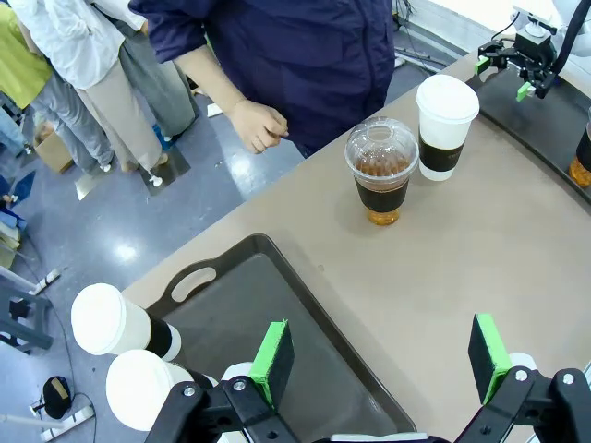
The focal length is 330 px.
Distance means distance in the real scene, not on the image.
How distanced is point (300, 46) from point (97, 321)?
1.758 feet

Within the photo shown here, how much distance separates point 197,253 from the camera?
22.00 inches

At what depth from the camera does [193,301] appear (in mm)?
515

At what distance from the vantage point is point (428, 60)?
1979 mm

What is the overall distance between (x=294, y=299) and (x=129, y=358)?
249 mm

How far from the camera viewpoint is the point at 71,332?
1.540 m

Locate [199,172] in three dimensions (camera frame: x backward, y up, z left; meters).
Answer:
(-1.854, 0.310, 0.546)

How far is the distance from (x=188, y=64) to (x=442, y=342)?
2.151ft

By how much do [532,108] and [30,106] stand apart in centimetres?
481.5

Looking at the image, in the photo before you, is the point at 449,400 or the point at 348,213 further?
the point at 348,213

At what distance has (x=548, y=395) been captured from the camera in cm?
7.0

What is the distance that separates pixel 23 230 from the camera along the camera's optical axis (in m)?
2.083

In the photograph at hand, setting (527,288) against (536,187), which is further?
(536,187)

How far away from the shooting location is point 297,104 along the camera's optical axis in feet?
2.197

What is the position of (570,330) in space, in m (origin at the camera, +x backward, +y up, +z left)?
(-0.360, -0.156, -0.410)

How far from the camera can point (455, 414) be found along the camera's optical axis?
0.358m

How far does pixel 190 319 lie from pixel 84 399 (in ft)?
4.789

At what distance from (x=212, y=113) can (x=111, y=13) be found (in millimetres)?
1004

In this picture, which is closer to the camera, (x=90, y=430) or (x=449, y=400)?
(x=449, y=400)

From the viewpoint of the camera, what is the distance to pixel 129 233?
5.785 ft

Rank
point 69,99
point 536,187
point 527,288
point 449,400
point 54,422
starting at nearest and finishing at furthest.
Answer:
point 449,400 < point 527,288 < point 536,187 < point 54,422 < point 69,99

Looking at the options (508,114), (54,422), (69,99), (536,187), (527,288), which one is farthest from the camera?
(69,99)

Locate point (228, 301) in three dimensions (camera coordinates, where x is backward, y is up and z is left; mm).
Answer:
(-503, -116, 103)
